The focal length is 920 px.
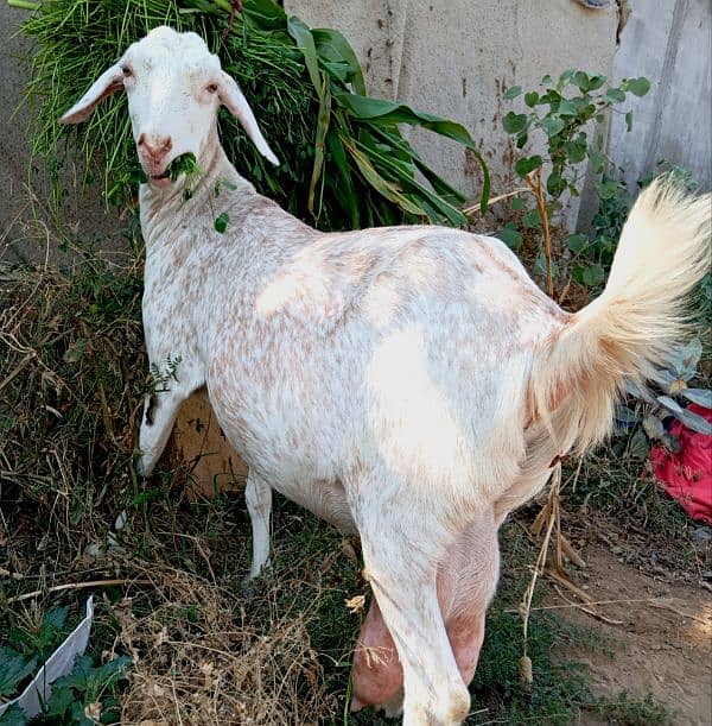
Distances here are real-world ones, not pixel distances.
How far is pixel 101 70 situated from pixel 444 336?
1743 mm

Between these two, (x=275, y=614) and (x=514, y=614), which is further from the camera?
(x=514, y=614)

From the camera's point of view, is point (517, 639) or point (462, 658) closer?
point (462, 658)

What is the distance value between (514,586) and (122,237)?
6.47 feet

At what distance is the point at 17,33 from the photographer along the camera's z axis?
10.2 feet

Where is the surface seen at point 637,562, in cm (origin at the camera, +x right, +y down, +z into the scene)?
(118, 84, 387)

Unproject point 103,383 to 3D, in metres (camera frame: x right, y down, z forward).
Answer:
(-0.79, 0.06, 2.90)

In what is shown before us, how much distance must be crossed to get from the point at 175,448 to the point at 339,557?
809mm

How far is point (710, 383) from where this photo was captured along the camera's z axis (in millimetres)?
4684

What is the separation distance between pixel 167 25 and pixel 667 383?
2462mm

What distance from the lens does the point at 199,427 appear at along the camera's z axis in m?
3.28

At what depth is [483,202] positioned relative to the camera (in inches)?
131

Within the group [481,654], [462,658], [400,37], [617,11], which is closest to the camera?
[462,658]

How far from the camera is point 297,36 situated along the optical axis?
123 inches

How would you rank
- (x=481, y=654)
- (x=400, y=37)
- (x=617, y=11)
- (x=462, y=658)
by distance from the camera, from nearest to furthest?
(x=462, y=658) < (x=481, y=654) < (x=400, y=37) < (x=617, y=11)

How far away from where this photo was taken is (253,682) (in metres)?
2.24

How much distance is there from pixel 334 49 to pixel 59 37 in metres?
0.92

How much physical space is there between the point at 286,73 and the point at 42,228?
1094 mm

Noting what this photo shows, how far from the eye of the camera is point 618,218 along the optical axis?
5.66 metres

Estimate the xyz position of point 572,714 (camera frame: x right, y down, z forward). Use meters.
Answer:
(0.62, 1.00, 2.63)

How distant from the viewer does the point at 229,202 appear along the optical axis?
2.88 m

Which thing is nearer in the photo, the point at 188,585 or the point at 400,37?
the point at 188,585

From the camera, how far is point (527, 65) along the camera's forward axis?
15.9 feet
